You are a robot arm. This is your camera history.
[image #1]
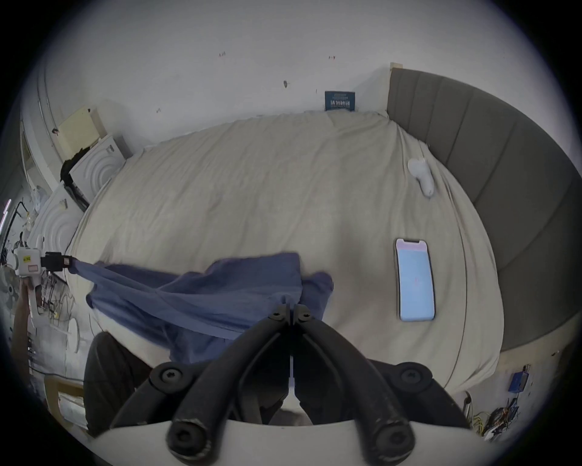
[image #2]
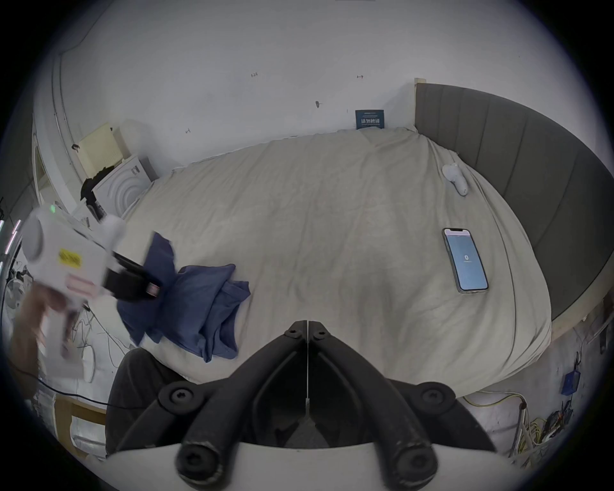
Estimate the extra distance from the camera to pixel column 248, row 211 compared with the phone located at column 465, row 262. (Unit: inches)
Approx. 8.7 in.
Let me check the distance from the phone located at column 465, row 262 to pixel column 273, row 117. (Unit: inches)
Approx. 47.5 in.
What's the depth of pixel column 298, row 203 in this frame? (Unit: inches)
Approx. 17.8 in.
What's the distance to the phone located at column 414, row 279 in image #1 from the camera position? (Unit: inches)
Approx. 9.0 in.
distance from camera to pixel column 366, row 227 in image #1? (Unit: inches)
Approx. 11.8 in.
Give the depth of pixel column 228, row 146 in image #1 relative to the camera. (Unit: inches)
Approx. 23.2 in.
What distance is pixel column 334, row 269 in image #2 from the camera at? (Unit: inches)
Approx. 12.3 in.
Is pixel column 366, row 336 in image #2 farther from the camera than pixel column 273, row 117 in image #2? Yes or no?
No.
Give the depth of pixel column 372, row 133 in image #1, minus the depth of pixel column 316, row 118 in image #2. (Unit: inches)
-16.6 in.
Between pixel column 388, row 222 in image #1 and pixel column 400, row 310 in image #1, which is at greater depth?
Pixel column 388, row 222 in image #1.
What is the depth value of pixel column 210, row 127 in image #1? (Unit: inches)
Approx. 33.7 in.
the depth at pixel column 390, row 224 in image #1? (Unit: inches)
Approx. 11.6 in.
